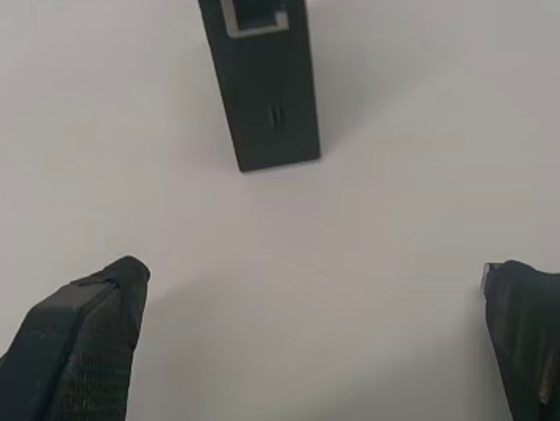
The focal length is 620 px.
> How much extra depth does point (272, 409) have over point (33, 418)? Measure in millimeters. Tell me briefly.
Depth-wise, point (272, 409) exceeds point (33, 418) by 44 mm.
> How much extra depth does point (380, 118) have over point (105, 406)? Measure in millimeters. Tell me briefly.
Depth-wise, point (380, 118) exceeds point (105, 406) by 65 mm.
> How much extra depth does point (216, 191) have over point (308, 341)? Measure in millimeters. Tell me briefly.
Depth-wise, point (216, 191) exceeds point (308, 341) by 29 mm.
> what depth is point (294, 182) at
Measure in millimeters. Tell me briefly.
Point (294, 182) is at a depth of 136 mm.
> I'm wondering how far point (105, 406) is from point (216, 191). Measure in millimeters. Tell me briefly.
The distance from point (216, 191) to point (105, 406) is 67 mm.
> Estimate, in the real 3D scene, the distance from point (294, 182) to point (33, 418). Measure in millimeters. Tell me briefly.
Point (294, 182) and point (33, 418) sit about 85 mm from each other.
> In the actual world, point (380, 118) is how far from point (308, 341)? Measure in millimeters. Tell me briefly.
In the real scene, point (380, 118) and point (308, 341) are separated by 59 mm, point to point.
